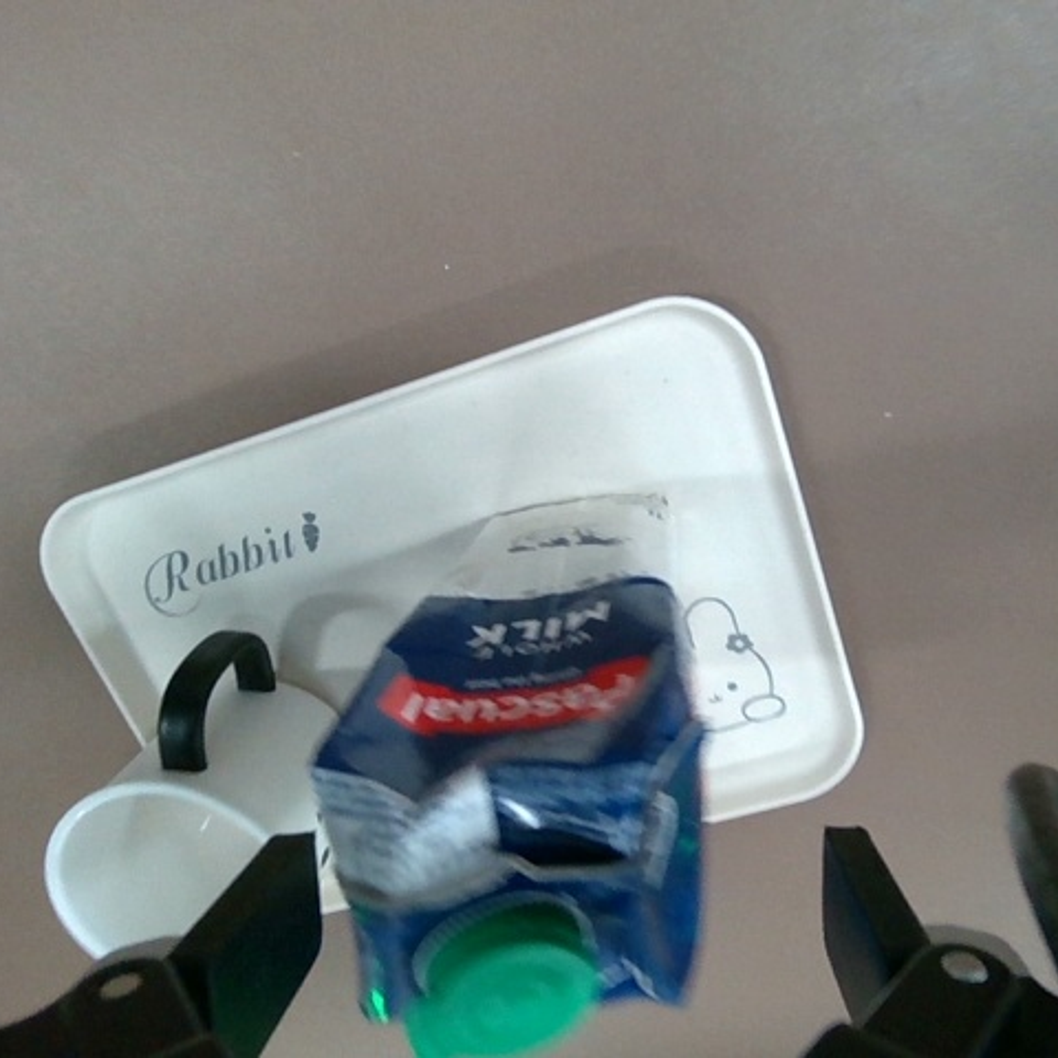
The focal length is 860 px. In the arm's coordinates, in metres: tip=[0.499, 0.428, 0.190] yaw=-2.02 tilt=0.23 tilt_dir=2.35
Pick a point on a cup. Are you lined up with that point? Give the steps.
Cup: pixel (144, 854)
Spot straight below the gripper: (570, 842)
Error right in the picture ≈ -0.187 m
Error up in the picture ≈ -0.116 m
Picture right, in the arm's axes = (cos(yaw), sin(yaw)) = (cos(-2.02), sin(-2.02)) = (-0.434, -0.901)
Picture up, in the arm's axes = (-sin(yaw), cos(yaw)) = (0.901, -0.434)
Move = error right × picture right + error up × picture up = -0.187 × (-0.434, -0.901) + (-0.116) × (0.901, -0.434) = (-0.023, 0.219) m
New position = tip + move = (0.499, 0.428) + (-0.023, 0.219) = (0.476, 0.647) m
Length of the move = √((-0.023)² + 0.219²) = 0.220 m
Lined up (within 0.02 m)? 0.220 ≥ 0.02, so no
